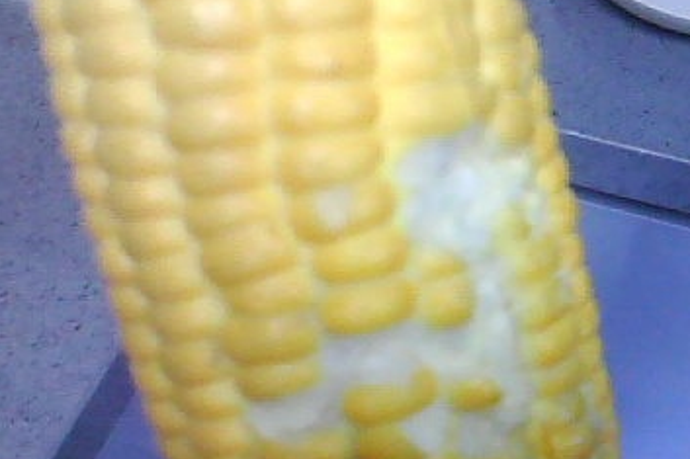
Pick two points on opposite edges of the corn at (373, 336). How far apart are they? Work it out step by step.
Actual span ≈ 4.2 cm
Edges: (143, 390), (589, 287)
Span in the image = √((589 - 143)² + (390 - 287)²) = 458 px
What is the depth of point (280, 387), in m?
0.080
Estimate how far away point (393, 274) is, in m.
0.079
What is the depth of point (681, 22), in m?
0.582
